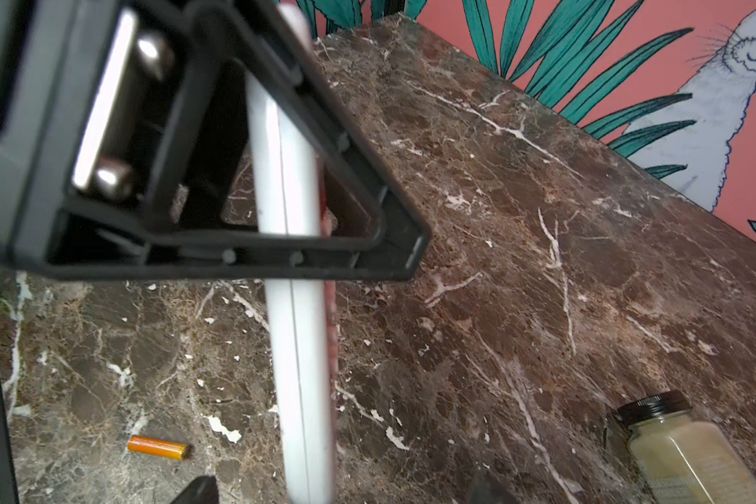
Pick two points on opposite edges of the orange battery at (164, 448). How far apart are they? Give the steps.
True size ~ 4.5 cm
Edge pixels: (128, 442), (187, 453)
Size in the image = sqrt((187 - 128)**2 + (453 - 442)**2) = 60 px
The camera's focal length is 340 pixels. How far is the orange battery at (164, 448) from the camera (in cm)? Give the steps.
Distance = focal length * true size / size in the image = 340 * 4.5 / 60 = 25.5 cm
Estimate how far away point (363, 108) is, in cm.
48.0
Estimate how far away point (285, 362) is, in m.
0.095
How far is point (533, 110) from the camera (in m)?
0.488
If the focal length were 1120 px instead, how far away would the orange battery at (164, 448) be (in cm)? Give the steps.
Distance = focal length * true size / size in the image = 1120 * 4.5 / 60 = 84.0 cm
